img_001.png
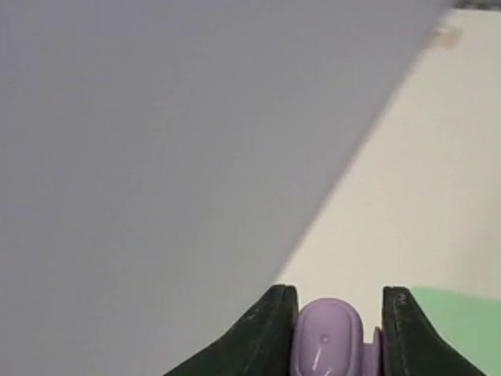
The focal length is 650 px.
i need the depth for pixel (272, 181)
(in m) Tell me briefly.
Maybe 0.568m.
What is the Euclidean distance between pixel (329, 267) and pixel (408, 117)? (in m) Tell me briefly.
Close to 0.178m.
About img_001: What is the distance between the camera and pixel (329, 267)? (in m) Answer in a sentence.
It's 0.570m away.
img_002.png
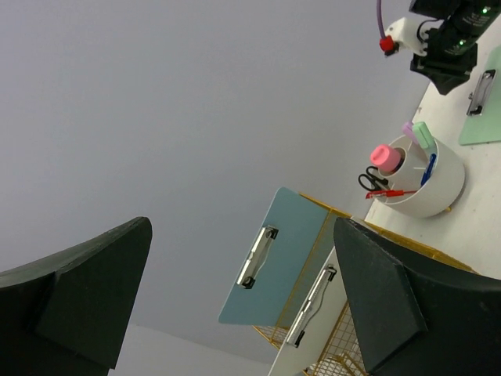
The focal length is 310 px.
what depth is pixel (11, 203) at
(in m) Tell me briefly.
0.525m.
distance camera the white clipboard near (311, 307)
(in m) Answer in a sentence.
It's 0.347m away.
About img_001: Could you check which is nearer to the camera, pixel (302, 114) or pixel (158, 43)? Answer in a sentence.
I'd say pixel (158, 43).
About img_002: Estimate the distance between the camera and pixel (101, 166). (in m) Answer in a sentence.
That's 0.561m.
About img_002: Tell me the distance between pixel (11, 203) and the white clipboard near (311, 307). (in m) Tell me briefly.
Straight line: 0.530m.
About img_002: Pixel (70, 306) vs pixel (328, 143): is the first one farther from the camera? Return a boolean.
False
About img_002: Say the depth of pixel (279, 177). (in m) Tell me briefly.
Estimated at 0.658m.
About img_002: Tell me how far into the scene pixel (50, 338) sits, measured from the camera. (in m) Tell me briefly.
About 0.079m.
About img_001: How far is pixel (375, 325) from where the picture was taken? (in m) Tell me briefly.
About 0.510m from the camera.
